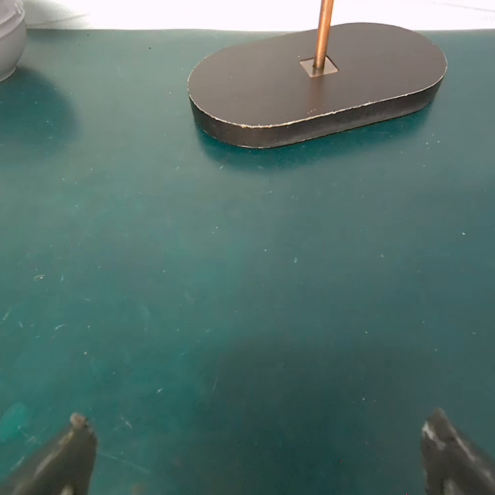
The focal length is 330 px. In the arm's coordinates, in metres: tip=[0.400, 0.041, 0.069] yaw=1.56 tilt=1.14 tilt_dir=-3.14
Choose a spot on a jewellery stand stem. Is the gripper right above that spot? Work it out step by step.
Jewellery stand stem: at (324, 9)
Where the gripper would land: (268, 469)
Gap right in the picture: about 0.043 m
Gap up in the picture: about 0.260 m
Picture right, in the arm's axes = (cos(yaw), sin(yaw)) = (cos(1.56), sin(1.56)) = (0.011, 1.000)
Picture up, in the arm's axes = (-sin(yaw), cos(yaw)) = (-1.000, 0.011)
Move = gap right * picture right + gap up * picture up = 0.043 * (0.011, 1.000) + 0.260 * (-1.000, 0.011) = (-0.260, 0.046) m
Goal = tip + move = (0.400, 0.041) + (-0.260, 0.046) = (0.140, 0.087) m
Length of the move = sqrt((-0.260)^2 + 0.046^2) = 0.264 m
Lined up (within 0.02 m)? 0.264 >= 0.02, so no
